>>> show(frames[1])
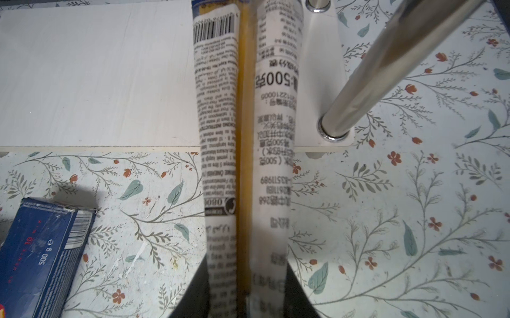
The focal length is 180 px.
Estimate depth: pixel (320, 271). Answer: 200 mm.
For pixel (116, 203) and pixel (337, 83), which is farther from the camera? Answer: Pixel (116, 203).
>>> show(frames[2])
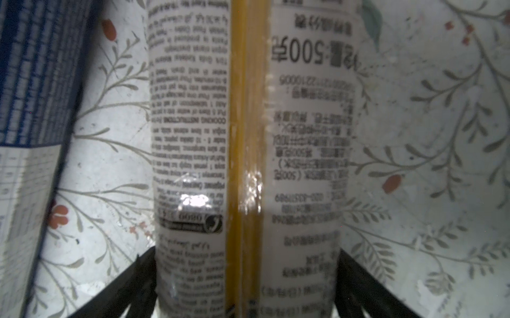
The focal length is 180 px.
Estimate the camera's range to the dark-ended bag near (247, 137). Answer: 64 mm.
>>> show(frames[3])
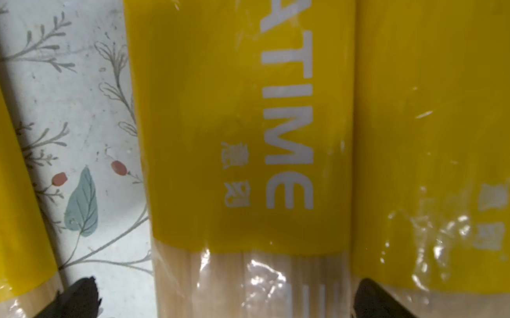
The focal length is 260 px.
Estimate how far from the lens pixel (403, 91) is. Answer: 94 mm.
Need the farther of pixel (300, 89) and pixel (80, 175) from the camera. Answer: Pixel (80, 175).
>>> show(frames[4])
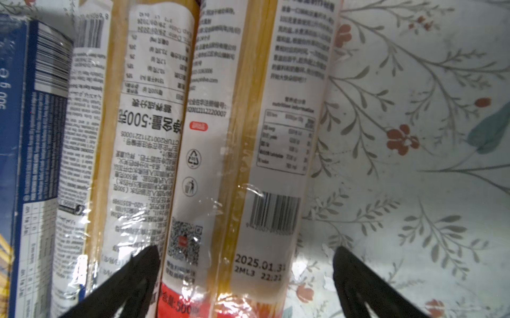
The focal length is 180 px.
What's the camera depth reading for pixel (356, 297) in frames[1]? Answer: 191 mm.
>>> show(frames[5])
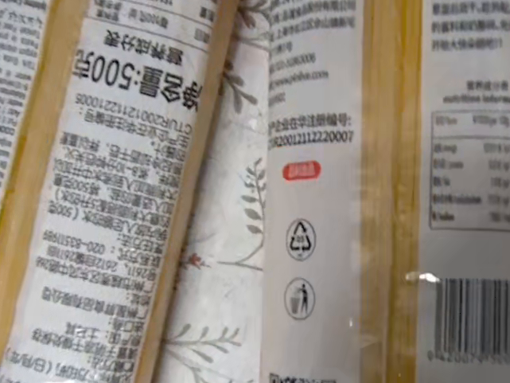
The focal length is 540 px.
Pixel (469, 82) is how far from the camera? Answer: 137 mm.
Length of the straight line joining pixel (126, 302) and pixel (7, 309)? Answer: 35 mm.
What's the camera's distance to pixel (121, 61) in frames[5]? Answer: 176 mm.
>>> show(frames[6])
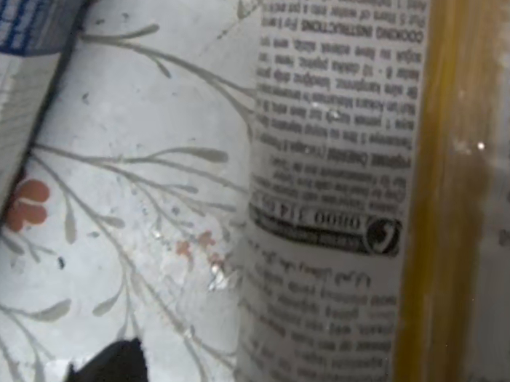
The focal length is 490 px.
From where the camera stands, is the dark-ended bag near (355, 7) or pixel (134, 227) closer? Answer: The dark-ended bag near (355, 7).
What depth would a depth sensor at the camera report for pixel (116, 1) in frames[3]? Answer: 102 mm.
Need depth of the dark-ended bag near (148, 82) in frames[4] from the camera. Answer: 106 mm.
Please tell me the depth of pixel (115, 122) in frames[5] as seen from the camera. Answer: 174 mm.
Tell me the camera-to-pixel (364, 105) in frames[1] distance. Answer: 123 mm.
